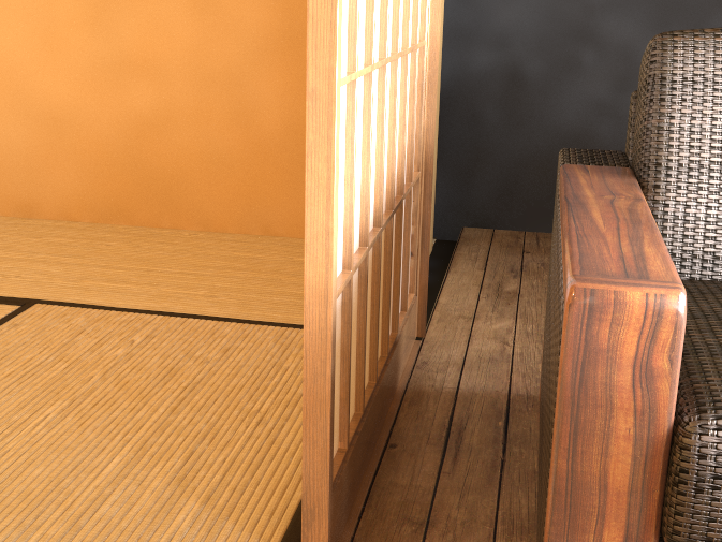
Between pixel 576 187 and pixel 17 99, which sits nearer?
pixel 576 187

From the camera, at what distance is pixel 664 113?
1568 millimetres

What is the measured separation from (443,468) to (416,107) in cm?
84

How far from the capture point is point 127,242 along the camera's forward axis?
3077 mm

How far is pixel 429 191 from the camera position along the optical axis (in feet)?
7.29

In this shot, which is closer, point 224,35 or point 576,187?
point 576,187

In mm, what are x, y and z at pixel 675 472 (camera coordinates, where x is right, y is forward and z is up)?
(334, 1039, -215)

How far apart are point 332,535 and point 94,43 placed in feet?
7.30

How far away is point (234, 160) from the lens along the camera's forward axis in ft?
10.3

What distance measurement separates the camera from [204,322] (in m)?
2.39

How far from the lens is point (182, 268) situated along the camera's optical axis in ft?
9.23

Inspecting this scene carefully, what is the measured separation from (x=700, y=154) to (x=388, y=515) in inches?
30.2

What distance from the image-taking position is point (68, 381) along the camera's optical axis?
2012 mm

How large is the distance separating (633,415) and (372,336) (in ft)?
2.45

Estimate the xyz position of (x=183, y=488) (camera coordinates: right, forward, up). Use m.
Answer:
(-0.30, 1.61, -0.37)

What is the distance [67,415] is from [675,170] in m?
1.22

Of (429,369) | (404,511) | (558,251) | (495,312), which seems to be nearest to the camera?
(558,251)

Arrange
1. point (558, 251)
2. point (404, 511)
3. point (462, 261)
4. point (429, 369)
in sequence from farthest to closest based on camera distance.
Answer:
1. point (462, 261)
2. point (429, 369)
3. point (404, 511)
4. point (558, 251)

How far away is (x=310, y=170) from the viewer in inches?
48.4

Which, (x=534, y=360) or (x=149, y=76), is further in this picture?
(x=149, y=76)

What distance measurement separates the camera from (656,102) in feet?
5.17

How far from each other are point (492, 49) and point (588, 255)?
219 cm

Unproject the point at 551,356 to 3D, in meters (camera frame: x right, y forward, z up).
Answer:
(0.26, 1.34, -0.12)
